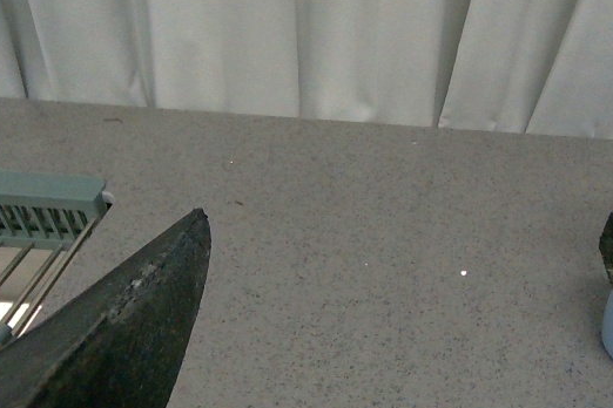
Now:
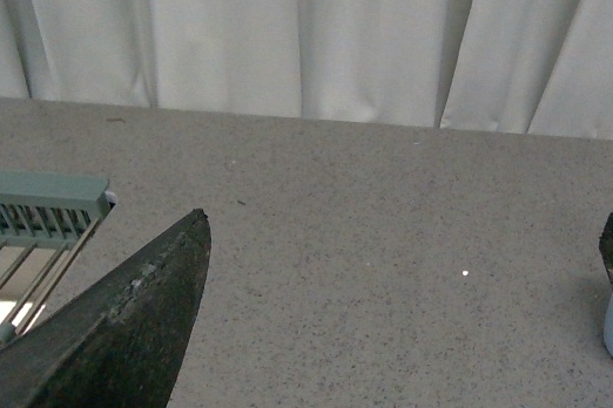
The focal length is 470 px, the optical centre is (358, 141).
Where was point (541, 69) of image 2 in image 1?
[540, 68]
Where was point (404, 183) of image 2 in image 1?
[402, 183]
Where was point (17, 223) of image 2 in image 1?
[13, 223]
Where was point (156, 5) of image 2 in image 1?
[153, 4]
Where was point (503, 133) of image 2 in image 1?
[501, 132]
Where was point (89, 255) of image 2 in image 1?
[86, 255]
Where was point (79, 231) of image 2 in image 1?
[76, 232]
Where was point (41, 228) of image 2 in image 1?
[38, 228]
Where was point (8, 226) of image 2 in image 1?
[5, 227]
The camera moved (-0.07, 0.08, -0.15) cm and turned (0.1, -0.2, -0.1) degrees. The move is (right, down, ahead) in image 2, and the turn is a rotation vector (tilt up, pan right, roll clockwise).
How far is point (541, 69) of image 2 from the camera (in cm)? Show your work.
Match in image 1: (540, 68)
Lens distortion: small
Corrected for the turn = (540, 68) rotated by (-0.1, 0.2, 0.1) degrees = (542, 69)
Shift in x = 542 - 541 = 1 px, too small to triangulate
Estimated depth ≈ 61.8 cm
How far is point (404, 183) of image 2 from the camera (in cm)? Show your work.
Match in image 1: (402, 183)
Lens distortion: small
Corrected for the turn = (402, 183) rotated by (-0.1, 0.2, 0.1) degrees = (404, 184)
Shift in y = 184 - 183 = 1 px, too small to triangulate
Estimated depth ≈ 55.6 cm
